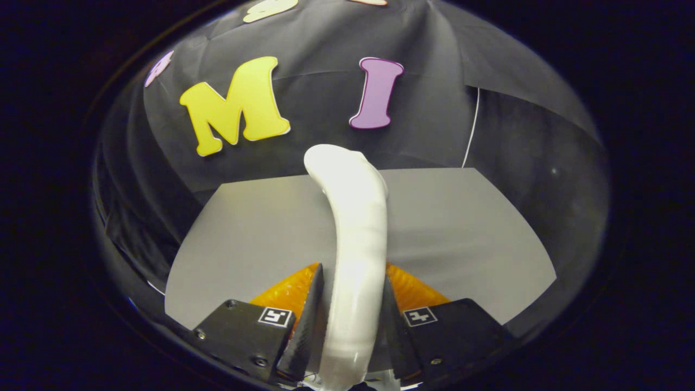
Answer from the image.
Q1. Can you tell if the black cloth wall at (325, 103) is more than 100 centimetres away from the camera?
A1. no

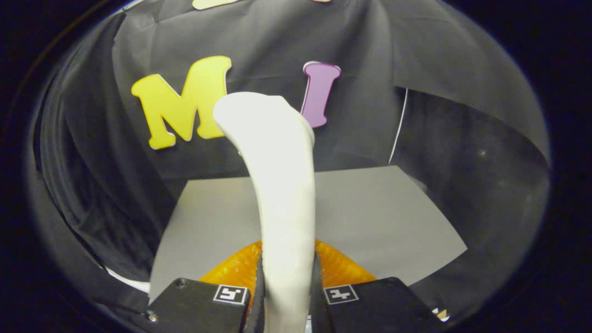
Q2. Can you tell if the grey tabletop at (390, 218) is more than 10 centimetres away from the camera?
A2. yes

